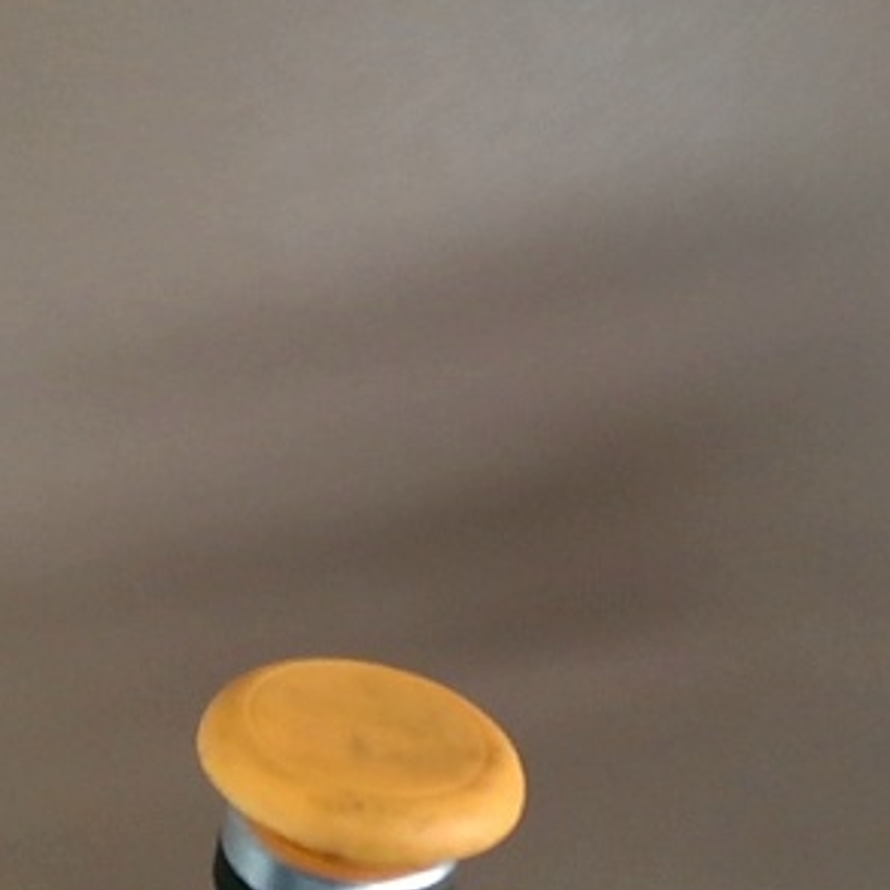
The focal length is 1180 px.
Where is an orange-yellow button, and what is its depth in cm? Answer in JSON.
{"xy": [366, 770], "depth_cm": 13.0}
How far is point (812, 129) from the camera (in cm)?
40.1
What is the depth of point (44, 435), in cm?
47.1
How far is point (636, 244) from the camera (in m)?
0.420
